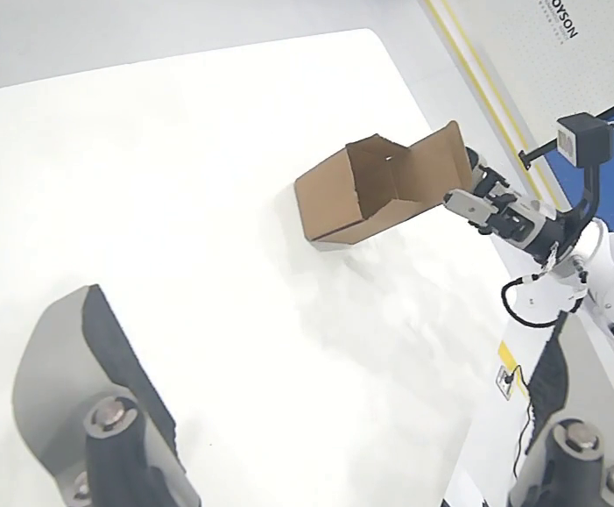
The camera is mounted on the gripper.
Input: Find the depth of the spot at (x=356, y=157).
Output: 18.1 inches
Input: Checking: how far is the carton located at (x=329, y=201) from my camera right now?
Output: 18.2 inches
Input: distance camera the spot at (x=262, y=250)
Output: 17.5 inches
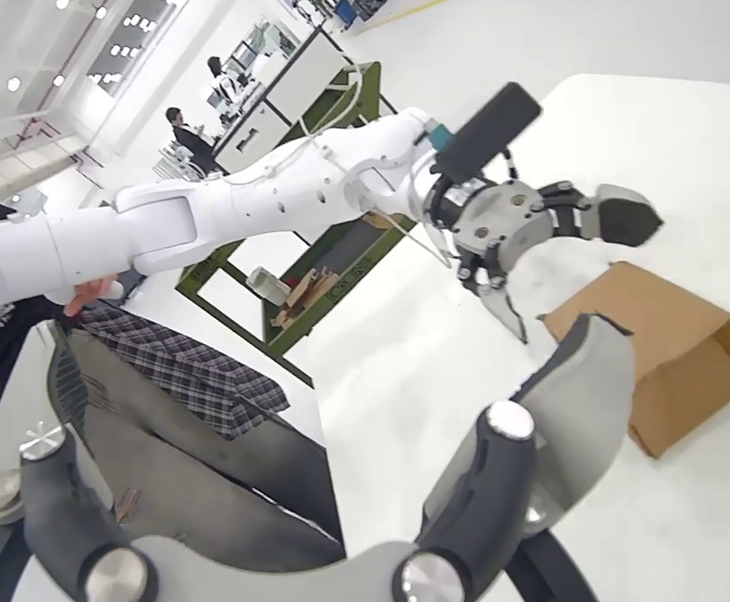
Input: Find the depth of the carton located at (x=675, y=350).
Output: 11.1 inches
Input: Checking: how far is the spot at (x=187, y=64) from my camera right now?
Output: 180.8 inches
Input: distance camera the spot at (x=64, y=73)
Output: 177.3 inches
